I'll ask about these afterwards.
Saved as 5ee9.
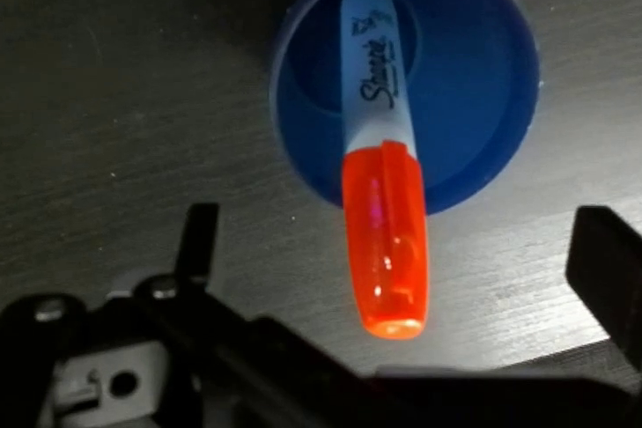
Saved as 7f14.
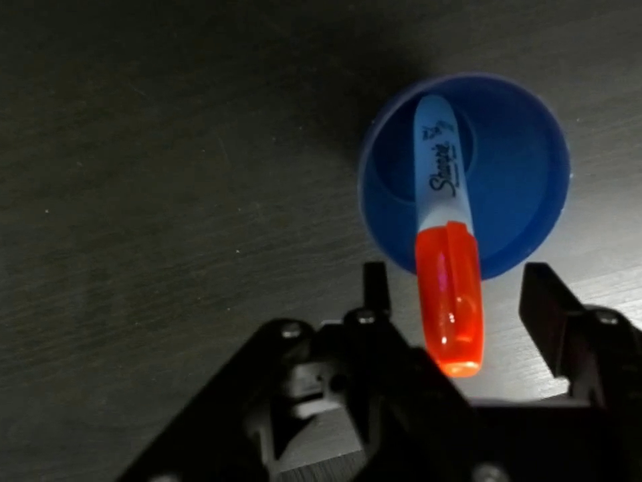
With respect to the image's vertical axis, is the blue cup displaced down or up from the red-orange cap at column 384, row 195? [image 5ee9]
Up.
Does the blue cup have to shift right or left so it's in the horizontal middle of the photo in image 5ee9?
Left.
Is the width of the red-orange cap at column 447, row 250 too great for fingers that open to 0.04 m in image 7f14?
No.
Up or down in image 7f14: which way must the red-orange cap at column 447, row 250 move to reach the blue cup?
Up.
